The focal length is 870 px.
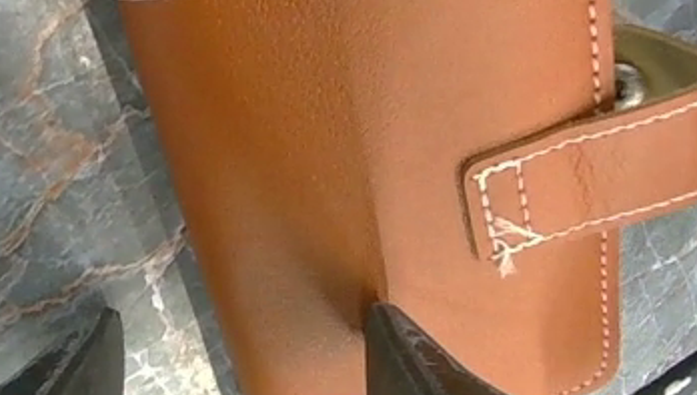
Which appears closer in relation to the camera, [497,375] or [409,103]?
[409,103]

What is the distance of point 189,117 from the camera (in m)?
0.128

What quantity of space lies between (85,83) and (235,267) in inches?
1.50

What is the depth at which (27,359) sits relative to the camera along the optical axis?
5.55 inches

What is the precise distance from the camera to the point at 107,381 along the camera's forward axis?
12.6cm

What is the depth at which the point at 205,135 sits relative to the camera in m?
0.129

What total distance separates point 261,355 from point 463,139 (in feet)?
0.168

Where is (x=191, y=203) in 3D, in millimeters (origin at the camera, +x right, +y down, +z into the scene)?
(-25, 1, 137)

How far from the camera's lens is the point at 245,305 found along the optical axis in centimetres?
14.6

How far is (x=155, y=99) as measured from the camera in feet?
0.419

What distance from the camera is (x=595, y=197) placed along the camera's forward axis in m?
0.146

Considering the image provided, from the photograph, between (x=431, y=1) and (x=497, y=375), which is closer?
(x=431, y=1)

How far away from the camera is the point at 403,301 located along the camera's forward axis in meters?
0.151

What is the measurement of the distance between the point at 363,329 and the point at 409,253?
0.056 ft

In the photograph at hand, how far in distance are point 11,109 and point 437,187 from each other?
67 mm

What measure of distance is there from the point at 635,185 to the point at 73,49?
0.092 m

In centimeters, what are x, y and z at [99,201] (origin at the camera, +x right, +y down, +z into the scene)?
(-4.1, 0.1, 13.8)

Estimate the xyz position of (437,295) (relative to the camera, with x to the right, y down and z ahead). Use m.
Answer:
(0.015, 0.017, 0.152)

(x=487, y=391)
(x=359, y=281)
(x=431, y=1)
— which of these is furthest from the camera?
(x=359, y=281)

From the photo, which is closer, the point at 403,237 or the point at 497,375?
the point at 403,237

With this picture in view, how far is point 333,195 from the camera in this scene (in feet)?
0.452

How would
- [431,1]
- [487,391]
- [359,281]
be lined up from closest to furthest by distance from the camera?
1. [487,391]
2. [431,1]
3. [359,281]
